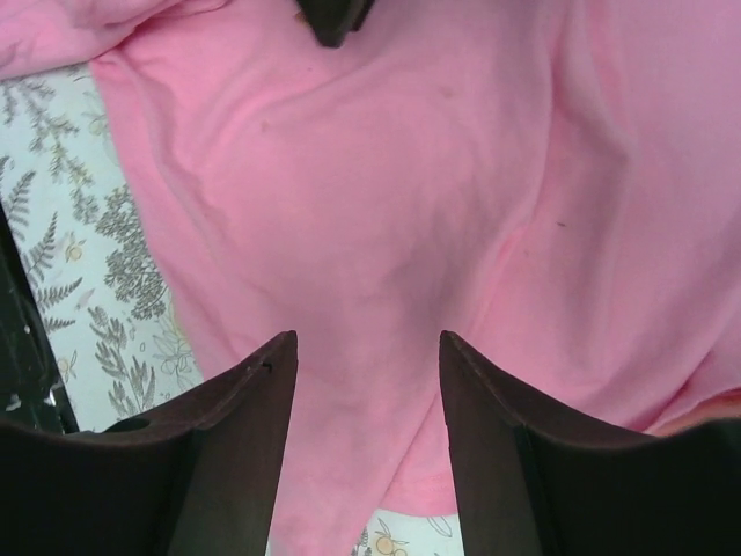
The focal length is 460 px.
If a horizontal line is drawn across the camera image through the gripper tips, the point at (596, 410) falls below it.
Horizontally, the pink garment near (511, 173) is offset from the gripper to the right.
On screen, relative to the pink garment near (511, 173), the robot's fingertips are lower.
